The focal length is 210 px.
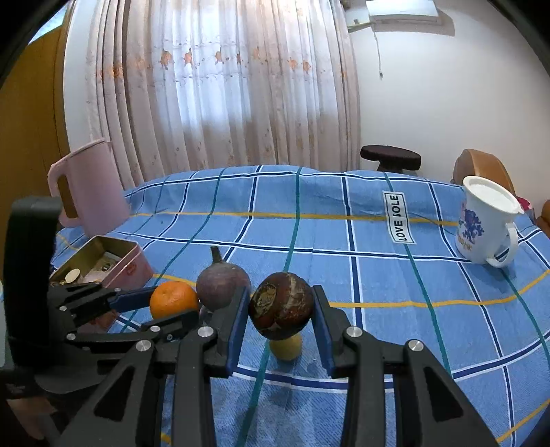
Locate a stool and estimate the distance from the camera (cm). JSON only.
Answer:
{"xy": [389, 158], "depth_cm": 156.8}

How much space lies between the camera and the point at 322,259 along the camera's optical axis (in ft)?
0.79

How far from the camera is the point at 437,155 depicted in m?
1.64

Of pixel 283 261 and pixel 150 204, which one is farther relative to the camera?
pixel 150 204

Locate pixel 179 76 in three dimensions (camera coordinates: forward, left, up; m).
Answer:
(0.804, 0.526, 0.866)

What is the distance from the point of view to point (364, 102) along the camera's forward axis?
1.90 meters

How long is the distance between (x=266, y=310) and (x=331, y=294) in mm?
113

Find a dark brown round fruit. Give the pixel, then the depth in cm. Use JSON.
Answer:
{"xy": [280, 306], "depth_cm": 9.8}

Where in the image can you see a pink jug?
(89, 189)

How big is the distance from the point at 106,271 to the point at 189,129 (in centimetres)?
101.3

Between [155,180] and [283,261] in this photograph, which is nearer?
[283,261]

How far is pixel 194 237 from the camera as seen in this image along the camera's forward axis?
0.31 m

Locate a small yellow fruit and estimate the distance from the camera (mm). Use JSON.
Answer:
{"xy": [287, 347], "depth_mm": 137}

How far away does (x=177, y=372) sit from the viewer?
5.2cm

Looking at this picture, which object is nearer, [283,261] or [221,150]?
[283,261]

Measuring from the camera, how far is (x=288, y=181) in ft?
1.12

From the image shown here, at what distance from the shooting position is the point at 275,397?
0.12m

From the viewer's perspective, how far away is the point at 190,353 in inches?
2.44

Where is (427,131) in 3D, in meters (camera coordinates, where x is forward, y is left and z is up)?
(1.596, -1.575, 1.110)

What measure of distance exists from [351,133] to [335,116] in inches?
14.47

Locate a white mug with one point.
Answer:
(484,223)

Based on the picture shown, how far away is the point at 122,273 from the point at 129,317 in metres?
0.05
